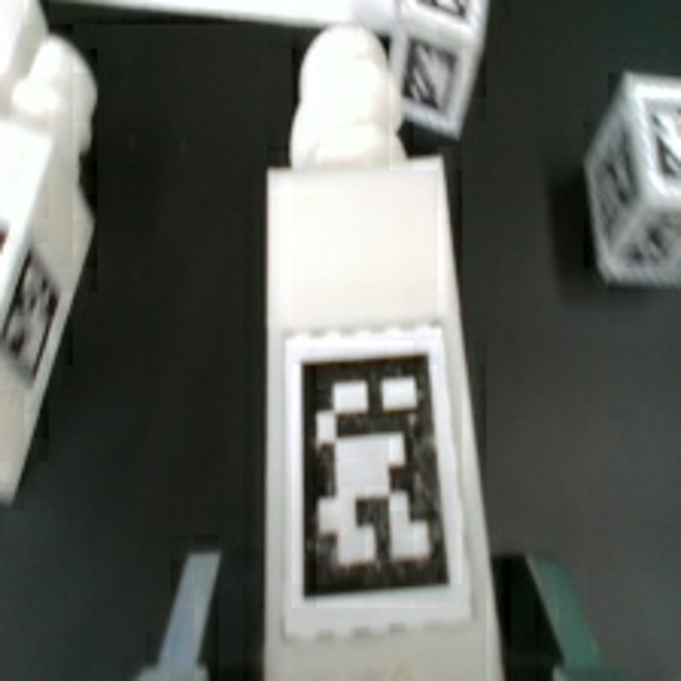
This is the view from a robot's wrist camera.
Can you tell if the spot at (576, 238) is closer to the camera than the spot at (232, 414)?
no
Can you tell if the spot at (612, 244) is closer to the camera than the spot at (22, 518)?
no
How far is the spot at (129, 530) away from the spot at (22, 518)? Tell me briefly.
About 1.3 inches, straight-line.
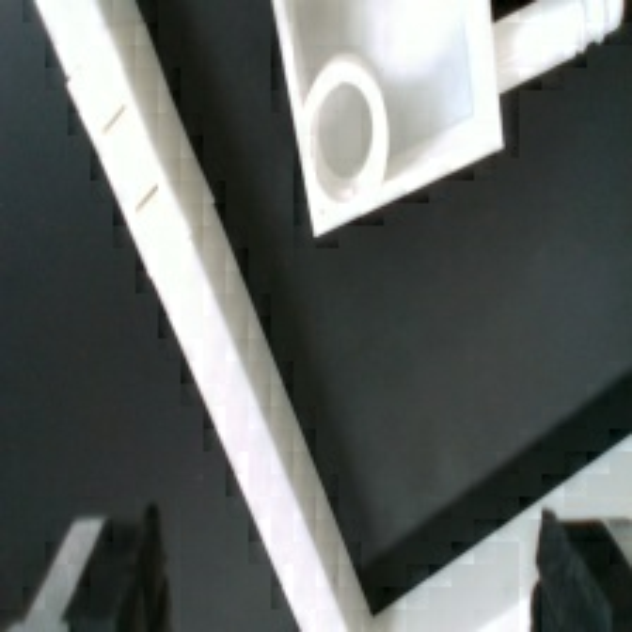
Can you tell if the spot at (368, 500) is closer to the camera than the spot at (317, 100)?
no
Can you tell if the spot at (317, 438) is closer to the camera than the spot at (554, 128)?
no
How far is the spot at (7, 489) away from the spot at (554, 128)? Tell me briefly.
About 11.6 inches, straight-line.
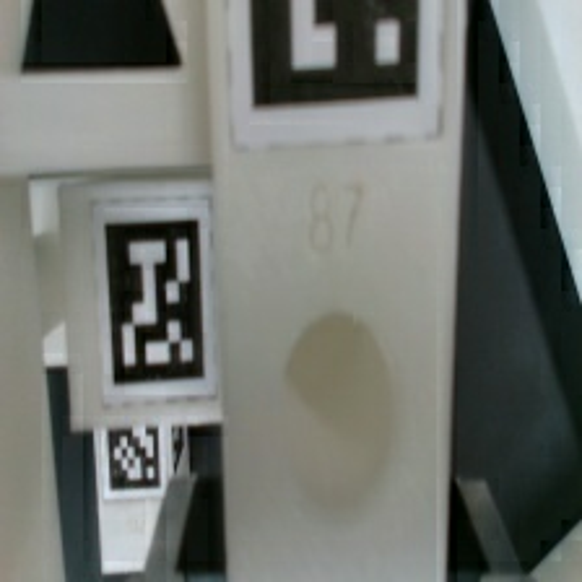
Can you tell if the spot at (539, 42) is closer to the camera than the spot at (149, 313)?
no
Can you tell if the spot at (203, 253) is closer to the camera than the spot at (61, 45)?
yes
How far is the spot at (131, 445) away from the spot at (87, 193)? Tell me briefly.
About 3.6 inches, straight-line.
